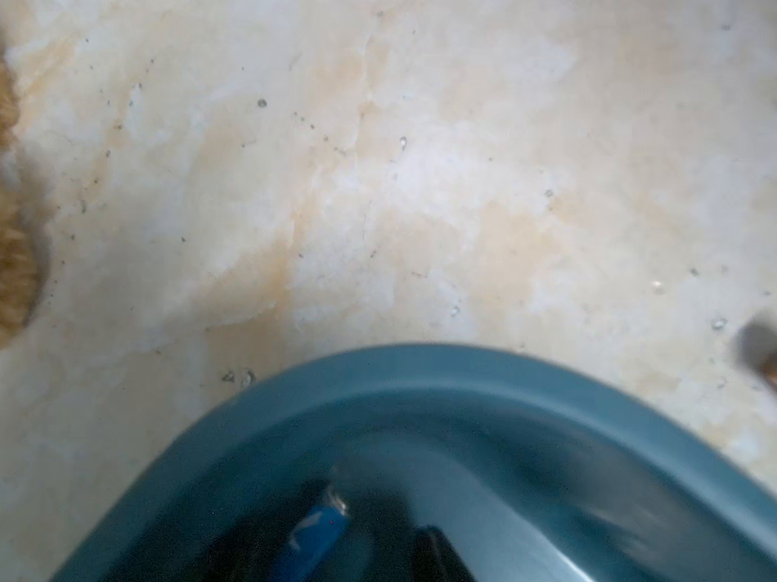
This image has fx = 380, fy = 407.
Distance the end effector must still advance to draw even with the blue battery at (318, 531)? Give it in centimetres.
0.6cm
